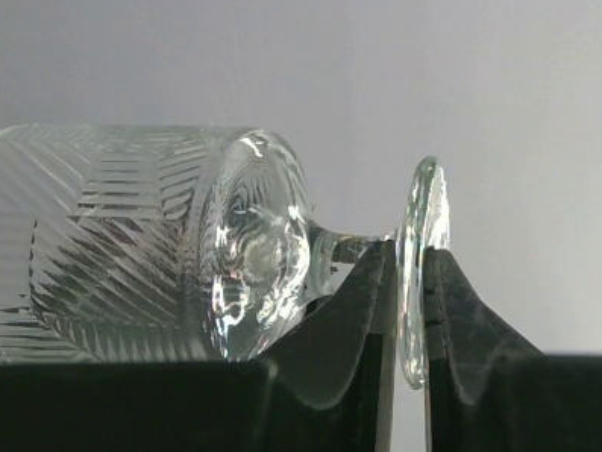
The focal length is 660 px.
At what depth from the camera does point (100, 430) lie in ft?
0.116

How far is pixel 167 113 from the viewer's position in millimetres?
771

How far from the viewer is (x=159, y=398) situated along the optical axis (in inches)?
1.42

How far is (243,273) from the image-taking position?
0.162m

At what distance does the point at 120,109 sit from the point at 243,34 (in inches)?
6.33

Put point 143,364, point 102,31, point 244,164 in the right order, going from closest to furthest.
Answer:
point 143,364
point 244,164
point 102,31

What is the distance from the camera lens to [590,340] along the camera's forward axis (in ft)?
2.683

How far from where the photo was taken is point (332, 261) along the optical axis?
17.2 cm

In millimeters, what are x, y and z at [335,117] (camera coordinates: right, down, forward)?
(43, -129, 776)

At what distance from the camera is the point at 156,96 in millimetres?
769

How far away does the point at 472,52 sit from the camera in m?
0.771

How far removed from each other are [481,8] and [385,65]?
0.461ft

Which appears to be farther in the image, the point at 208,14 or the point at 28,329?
the point at 208,14

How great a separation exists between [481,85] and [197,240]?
692 millimetres

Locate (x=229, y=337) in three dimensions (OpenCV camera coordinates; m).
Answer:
(-0.016, 0.026, 0.162)

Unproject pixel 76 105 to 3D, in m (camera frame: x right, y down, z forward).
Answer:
(-0.243, -0.135, 0.767)

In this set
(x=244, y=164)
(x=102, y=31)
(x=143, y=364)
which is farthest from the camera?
(x=102, y=31)

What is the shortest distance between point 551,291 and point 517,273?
0.172 feet

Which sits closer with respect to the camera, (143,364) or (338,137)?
(143,364)

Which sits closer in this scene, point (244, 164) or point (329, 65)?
point (244, 164)

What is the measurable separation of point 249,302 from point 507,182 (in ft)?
2.247

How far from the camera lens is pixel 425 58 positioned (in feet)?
2.528

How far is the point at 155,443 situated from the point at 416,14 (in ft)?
2.594
